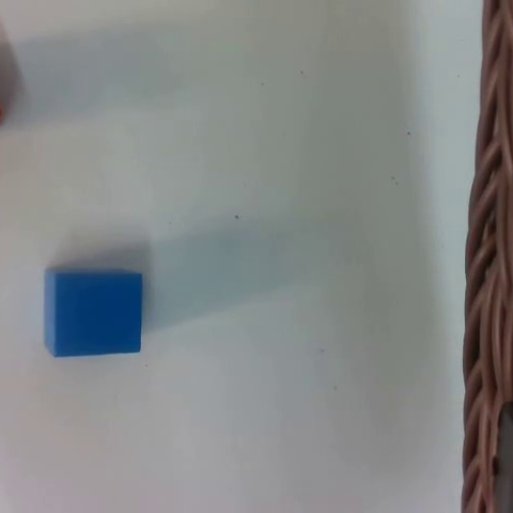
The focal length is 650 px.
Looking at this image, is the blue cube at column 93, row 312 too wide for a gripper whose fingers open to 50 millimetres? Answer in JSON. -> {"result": false}
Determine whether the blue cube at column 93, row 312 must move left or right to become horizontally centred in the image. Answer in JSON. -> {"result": "right"}
